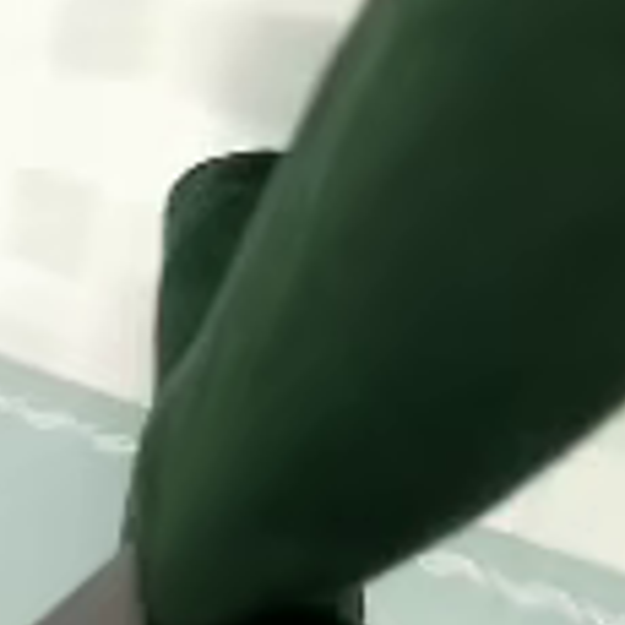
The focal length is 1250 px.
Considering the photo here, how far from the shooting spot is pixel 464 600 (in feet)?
1.55

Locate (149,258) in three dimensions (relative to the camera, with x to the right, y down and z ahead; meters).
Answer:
(-0.066, -0.022, 0.499)

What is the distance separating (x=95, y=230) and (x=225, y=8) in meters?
0.10

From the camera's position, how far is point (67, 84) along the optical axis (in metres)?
0.50

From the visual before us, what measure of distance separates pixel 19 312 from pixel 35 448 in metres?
0.06

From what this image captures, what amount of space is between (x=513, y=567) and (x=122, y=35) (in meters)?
0.25

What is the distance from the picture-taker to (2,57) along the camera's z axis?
511 mm

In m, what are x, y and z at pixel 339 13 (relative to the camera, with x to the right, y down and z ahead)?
(0.010, -0.110, 0.462)

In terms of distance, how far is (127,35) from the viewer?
0.49 m

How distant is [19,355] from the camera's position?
522 mm

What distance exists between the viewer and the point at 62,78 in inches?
19.79

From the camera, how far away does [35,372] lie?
520mm

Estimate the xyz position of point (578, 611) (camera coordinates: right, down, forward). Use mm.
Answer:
(95, 108, 461)

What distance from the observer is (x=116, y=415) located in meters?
0.51

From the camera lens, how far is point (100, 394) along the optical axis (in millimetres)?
511

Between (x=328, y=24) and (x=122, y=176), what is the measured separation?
0.10 m

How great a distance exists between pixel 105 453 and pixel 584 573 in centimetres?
19.2

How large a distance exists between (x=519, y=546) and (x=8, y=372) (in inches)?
8.73
